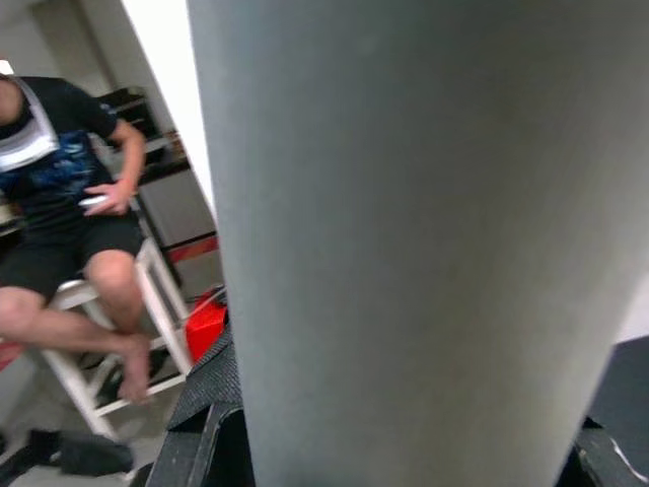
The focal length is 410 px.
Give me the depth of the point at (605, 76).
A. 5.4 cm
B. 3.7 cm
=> B
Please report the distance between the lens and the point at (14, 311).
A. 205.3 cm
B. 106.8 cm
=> B
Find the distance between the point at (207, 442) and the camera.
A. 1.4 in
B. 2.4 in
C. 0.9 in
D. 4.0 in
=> B
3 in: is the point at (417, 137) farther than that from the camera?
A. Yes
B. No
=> B
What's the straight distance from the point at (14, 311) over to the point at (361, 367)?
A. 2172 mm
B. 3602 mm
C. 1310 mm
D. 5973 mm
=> C
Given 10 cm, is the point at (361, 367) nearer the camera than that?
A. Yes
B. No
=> A
